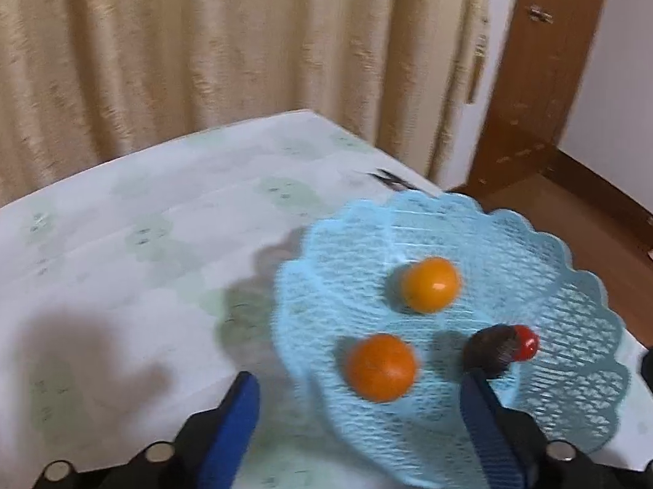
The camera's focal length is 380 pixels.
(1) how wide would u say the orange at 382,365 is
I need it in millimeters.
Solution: It's about 38 millimeters across.
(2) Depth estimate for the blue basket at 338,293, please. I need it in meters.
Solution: I'd estimate 0.242 meters.
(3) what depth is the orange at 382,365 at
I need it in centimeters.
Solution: That's 19.4 centimeters.
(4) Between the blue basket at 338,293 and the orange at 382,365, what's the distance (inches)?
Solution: Best guess: 2.6 inches.
